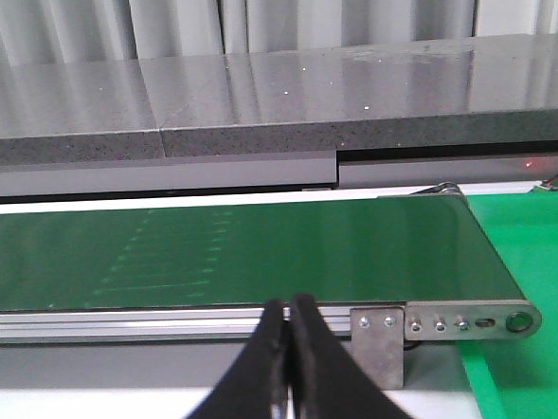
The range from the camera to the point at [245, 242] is 38 cm.
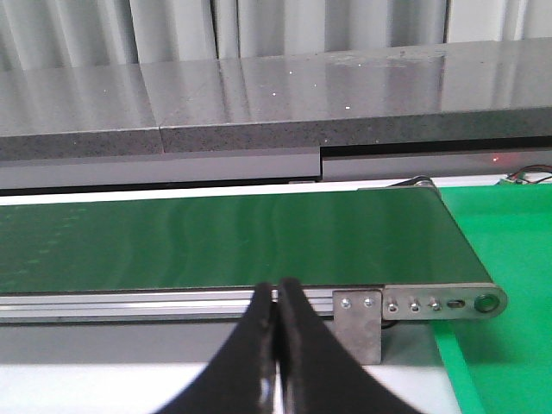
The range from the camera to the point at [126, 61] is 121 cm.
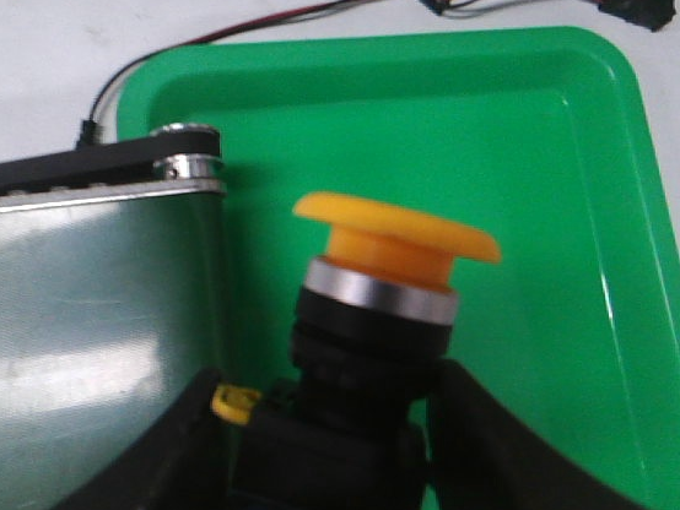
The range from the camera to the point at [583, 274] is 32 cm.
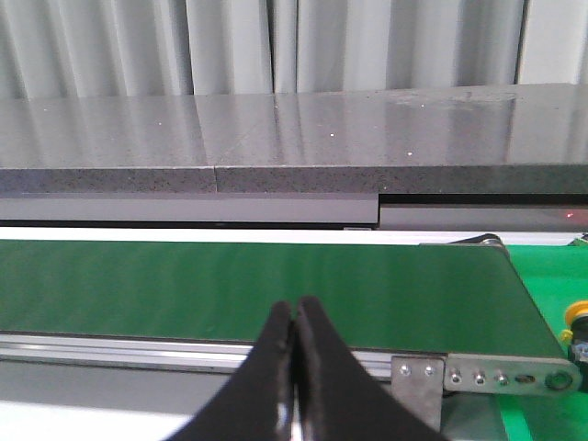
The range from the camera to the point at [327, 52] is 118 cm.
